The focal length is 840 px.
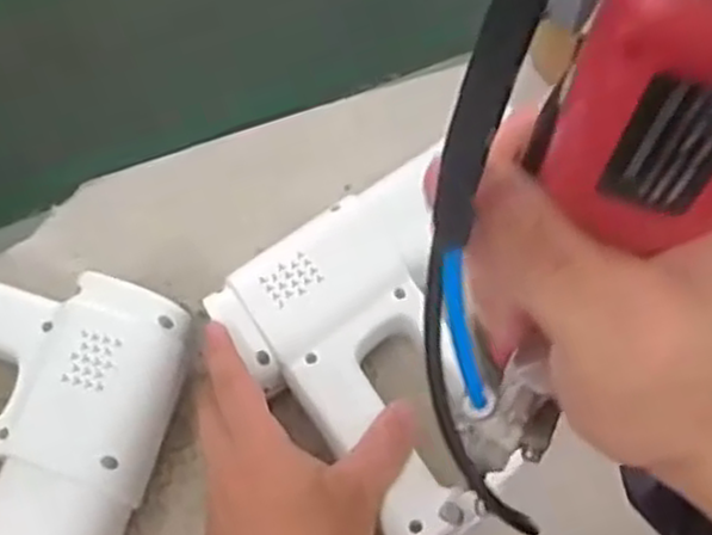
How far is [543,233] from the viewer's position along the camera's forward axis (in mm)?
174

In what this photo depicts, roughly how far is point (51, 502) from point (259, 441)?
0.104 metres

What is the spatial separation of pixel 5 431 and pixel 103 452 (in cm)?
5.6

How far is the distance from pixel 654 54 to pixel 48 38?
0.833 m

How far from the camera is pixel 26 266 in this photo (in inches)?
20.28

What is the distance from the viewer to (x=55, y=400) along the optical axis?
1.368 feet

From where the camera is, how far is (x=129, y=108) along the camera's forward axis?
0.911m

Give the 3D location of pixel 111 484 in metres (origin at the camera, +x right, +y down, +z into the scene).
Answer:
(-0.118, 0.106, 0.406)

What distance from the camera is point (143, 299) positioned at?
0.438 metres

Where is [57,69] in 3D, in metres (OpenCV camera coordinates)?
(-0.293, -0.192, 0.872)

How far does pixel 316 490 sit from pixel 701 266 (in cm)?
23.0

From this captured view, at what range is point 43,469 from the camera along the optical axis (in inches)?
15.85

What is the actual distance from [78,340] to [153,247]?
0.108 m

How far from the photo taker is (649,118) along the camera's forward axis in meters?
0.143

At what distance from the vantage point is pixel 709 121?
0.138m

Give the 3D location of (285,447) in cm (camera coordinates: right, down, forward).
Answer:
(-3.2, 8.3, 38.4)

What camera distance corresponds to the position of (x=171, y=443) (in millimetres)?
464
